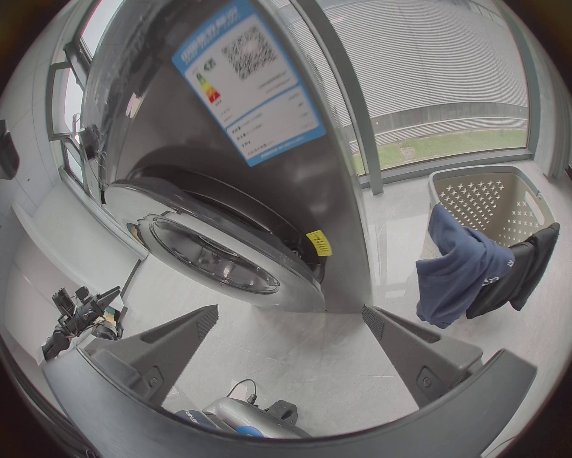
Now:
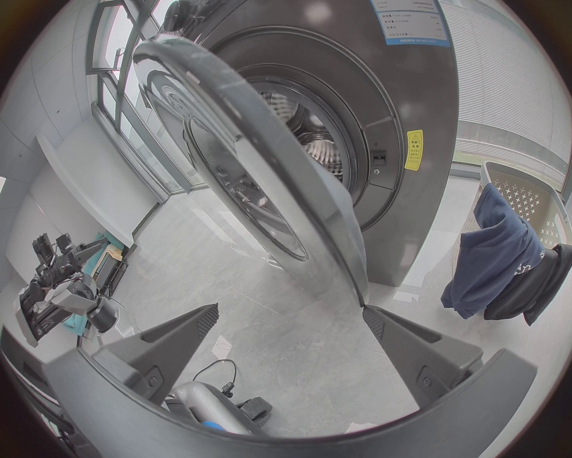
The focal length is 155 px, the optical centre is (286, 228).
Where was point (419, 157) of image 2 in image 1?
[328, 247]
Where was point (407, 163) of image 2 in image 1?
[319, 253]
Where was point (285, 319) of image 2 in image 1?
[277, 363]
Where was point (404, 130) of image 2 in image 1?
[303, 233]
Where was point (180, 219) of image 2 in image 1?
[163, 277]
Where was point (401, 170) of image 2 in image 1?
[317, 257]
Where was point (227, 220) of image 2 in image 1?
hidden
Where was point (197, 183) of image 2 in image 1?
hidden
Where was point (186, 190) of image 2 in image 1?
hidden
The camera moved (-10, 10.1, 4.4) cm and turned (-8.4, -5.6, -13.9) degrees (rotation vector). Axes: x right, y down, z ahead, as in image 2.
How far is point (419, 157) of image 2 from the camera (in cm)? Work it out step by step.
Same point in image 1: (328, 247)
Lens distortion: too large to triangulate
Depth ≈ 14.8 cm
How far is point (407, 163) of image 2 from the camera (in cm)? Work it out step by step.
Same point in image 1: (319, 253)
Lens distortion: too large to triangulate
Depth ≈ 16.3 cm
